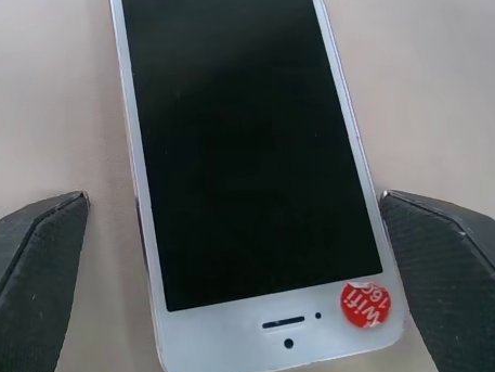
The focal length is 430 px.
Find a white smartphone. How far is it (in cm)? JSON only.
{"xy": [271, 264], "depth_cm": 10.2}
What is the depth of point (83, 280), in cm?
10.4
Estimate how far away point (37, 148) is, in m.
0.109
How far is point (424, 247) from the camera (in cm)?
8.3
